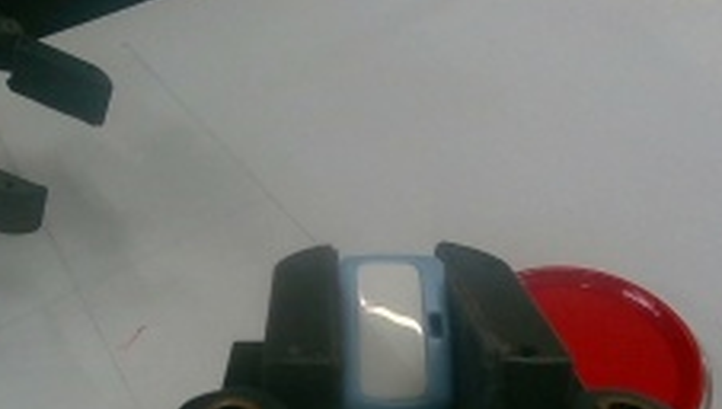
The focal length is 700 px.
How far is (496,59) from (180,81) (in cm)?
17.6

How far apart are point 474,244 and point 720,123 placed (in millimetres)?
133

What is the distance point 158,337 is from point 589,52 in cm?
26.3

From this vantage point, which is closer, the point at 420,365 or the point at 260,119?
the point at 420,365

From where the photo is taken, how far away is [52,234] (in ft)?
1.010

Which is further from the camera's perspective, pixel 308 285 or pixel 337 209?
pixel 337 209

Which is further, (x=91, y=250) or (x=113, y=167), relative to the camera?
(x=113, y=167)

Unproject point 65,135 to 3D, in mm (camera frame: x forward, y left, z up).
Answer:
(367, 158, 37)

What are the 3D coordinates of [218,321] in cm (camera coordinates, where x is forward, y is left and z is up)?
(25.9, 5.4, -4.4)

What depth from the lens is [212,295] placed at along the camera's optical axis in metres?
0.270

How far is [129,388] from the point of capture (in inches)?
9.40

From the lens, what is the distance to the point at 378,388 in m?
0.085

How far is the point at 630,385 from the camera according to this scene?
0.207 metres

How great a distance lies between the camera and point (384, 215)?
295 mm

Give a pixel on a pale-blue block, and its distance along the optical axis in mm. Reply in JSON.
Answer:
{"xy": [384, 340], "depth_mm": 88}

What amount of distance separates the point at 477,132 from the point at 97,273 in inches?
7.21

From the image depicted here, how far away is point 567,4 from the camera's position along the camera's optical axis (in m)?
0.418

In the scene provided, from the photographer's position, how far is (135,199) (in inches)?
12.65
